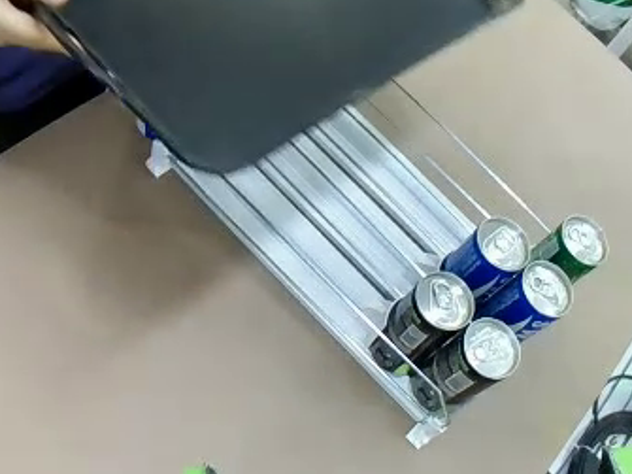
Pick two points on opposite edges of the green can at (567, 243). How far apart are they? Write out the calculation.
Physical size ~ 4.8 cm
Edge pixels: (555, 230), (591, 269)
Size in pixels = sqrt((591 - 555)**2 + (269 - 230)**2) = 53 px
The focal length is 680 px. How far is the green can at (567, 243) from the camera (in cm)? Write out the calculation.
Depth = focal length * physical size / size in pixels = 680 * 4.8 / 53 = 61.6 cm
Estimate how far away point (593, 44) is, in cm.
99.1
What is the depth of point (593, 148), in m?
0.878
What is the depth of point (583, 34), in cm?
99.2
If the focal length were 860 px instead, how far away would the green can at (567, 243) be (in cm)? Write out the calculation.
Depth = focal length * physical size / size in pixels = 860 * 4.8 / 53 = 77.9 cm
